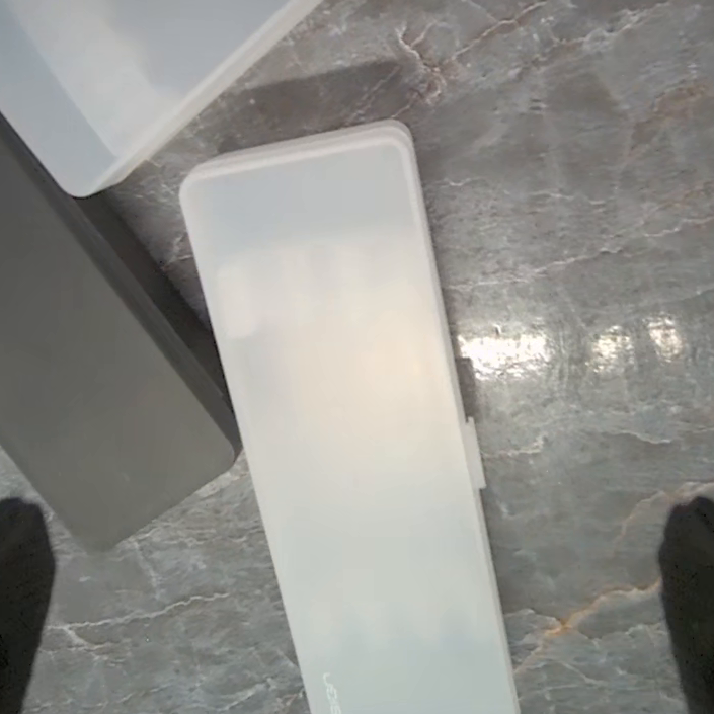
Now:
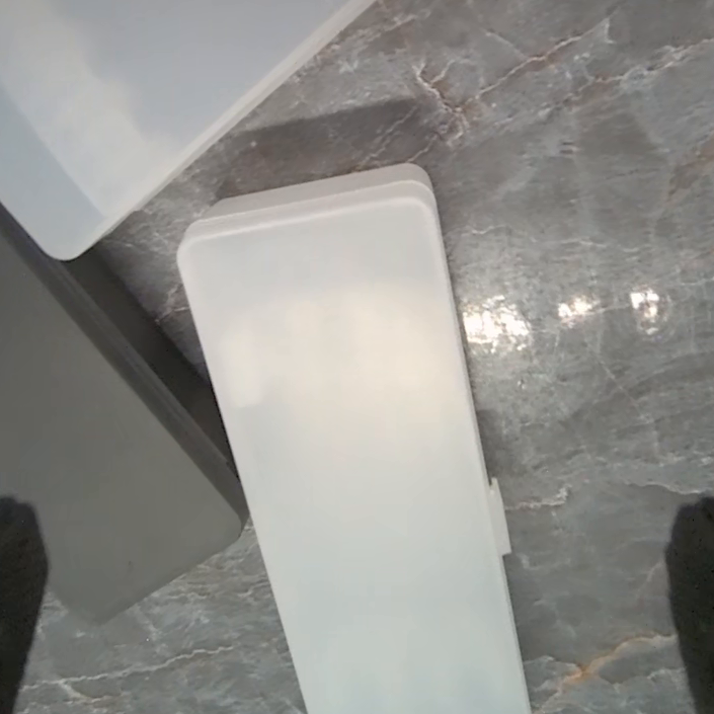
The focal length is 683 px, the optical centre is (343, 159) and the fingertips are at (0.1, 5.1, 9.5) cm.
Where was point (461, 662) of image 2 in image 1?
[444, 613]
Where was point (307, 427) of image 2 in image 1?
[297, 371]
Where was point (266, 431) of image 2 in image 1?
[260, 373]
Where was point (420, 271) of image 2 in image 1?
[400, 216]
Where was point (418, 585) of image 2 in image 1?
[402, 534]
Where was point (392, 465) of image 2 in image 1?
[377, 411]
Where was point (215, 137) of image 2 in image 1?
[217, 88]
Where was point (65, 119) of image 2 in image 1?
[84, 69]
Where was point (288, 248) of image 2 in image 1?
[279, 189]
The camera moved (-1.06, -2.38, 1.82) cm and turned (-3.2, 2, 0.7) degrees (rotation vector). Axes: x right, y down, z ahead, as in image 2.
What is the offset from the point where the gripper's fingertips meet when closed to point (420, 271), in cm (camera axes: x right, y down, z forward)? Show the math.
Match in image 1: (400, 216)
Lens distortion: small
Corrected for the turn = (400, 216) rotated by (3.2, -2, -0.7) degrees = (376, 177)
Parallax in y = 177 − 271 = -94 px
Pixels from centre = 177 − 159 = 18 px
Depth = (focal length × move down − pixels from centre × move ahead) ÷ parallax = (683 × (-2.38) − 18 × 1.82) ÷ (-94) = (-1625.54 − 32.76) ÷ (-94) = -1658.3 ÷ (-94) = 17.6 cm
Right of the camera ≈ 2.0 cm
Down from the camera ≈ 2.7 cm
Offset = (right, down, depth) − fingertips = (2.0, 2.7, 17.6) − (0.1, 5.1, 9.5) = (1.9, -2.4, 8.1) cm
Between the fingers? no
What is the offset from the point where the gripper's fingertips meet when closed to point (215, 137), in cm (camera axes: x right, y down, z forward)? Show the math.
Match in image 1: (217, 88)
Lens distortion: small
Corrected for the turn = (217, 88) rotated by (3.2, -2, -0.7) degrees = (190, 50)
Parallax in y = 50 − 137 = -87 px
Pixels from centre = 50 − 159 = -109 px
Depth = (focal length × move down − pixels from centre × move ahead) ÷ parallax = (683 × (-2.38) − (-109) × 1.82) ÷ (-87) = (-1625.54 − (-198.38)) ÷ (-87) = -1427.16 ÷ (-87) = 16.4 cm
Right of the camera = (x − centre x) × depth ÷ focal length = (215 − 343) × 16.4 ÷ 683 = -3.1 cm
Down from the camera = (y − centre y) × depth ÷ focal length = (137 − 159) × 16.4 ÷ 683 = -0.5 cm
Offset = (right, down, depth) − fingertips = (-3.1, -0.5, 16.4) − (0.1, 5.1, 9.5) = (-3.2, -5.6, 6.9) cm
Between the fingers? no
